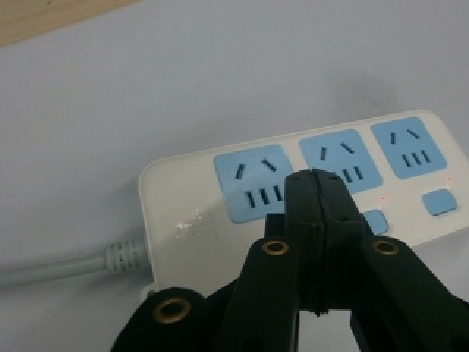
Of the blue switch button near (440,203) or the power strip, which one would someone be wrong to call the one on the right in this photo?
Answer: the power strip
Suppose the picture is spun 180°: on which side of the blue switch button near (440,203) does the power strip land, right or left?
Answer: right
